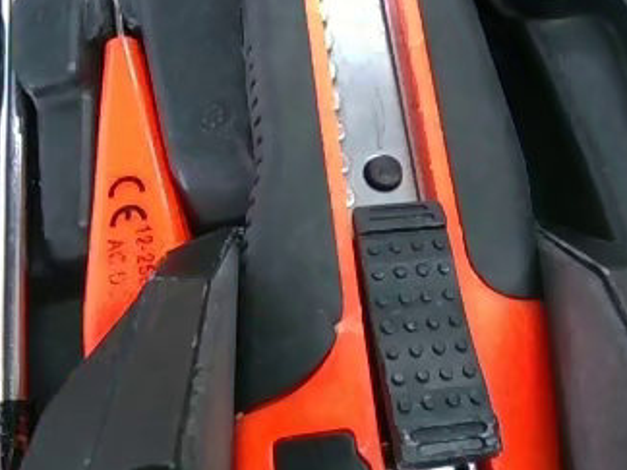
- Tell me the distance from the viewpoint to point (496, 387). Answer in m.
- About 0.096 meters from the camera.
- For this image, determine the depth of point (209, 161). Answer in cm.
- It's roughly 11.0 centimeters from the lens.
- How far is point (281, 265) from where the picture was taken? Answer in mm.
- 103 millimeters, roughly.
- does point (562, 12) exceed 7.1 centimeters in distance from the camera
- yes
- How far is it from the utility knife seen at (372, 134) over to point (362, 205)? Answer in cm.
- Around 1.3 centimeters.
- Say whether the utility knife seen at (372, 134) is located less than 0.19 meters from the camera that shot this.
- yes
